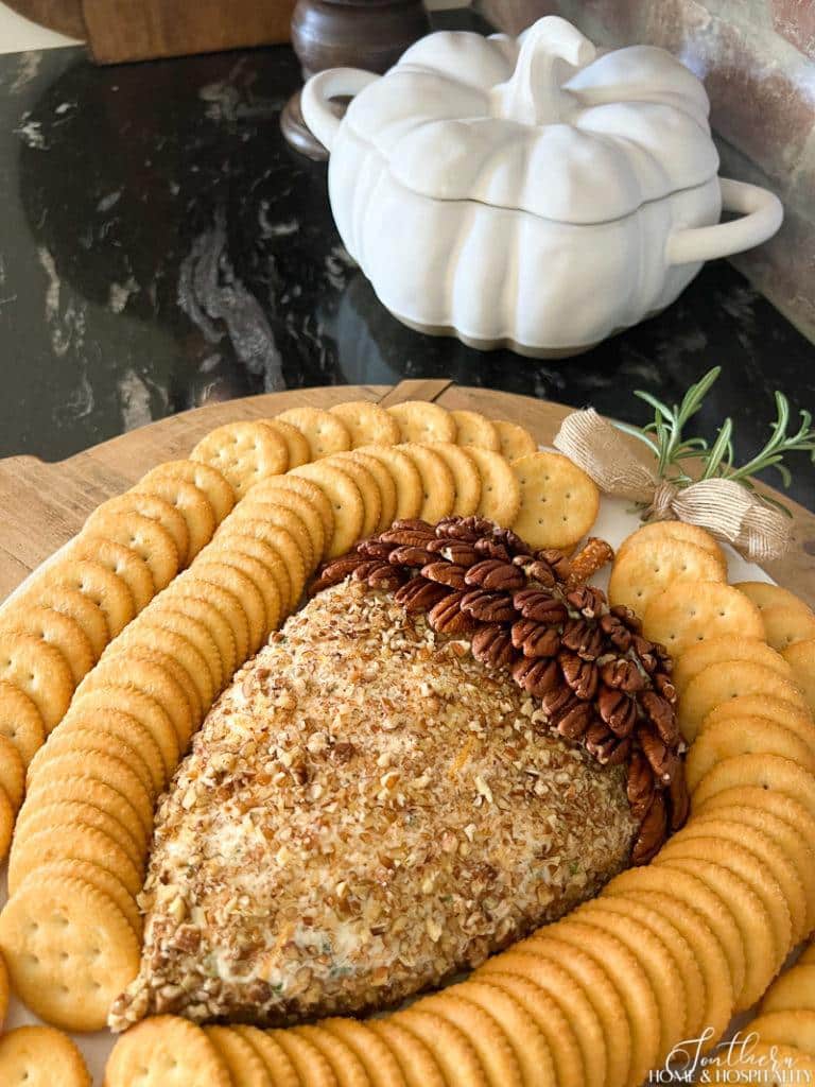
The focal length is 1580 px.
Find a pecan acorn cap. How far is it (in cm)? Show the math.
Pixel: (543, 643)
Edges: (397, 523), (687, 794)
Apparent size = √((687 - 397)² + (794 - 523)²) = 397 px
True size ≈ 15.4 cm
Distance from the camera = focal length × true size / apparent size = 1580 × 15.4 / 397 = 61.3 cm
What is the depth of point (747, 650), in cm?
62.8
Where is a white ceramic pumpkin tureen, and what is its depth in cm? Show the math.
Pixel: (531, 186)
Edges: (331, 164), (778, 212)
Apparent size = √((778 - 331)² + (212 - 164)²) = 450 px
True size ≈ 22.5 cm
Distance from the camera = focal length × true size / apparent size = 1580 × 22.5 / 450 = 79.0 cm
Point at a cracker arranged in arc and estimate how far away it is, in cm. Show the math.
Pixel: (698, 907)
Edges: (636, 867), (744, 965)
Apparent size = √((744 - 636)² + (965 - 867)²) = 146 px
True size ≈ 5.2 cm
Distance from the camera = focal length × true size / apparent size = 1580 × 5.2 / 146 = 56.3 cm
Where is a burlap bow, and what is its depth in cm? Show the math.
Pixel: (672, 499)
Edges: (558, 434), (786, 547)
Apparent size = √((786 - 558)² + (547 - 434)²) = 254 px
True size ≈ 11.3 cm
Distance from the camera = focal length × true size / apparent size = 1580 × 11.3 / 254 = 70.3 cm
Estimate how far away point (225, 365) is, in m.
0.905
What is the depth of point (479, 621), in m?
0.617
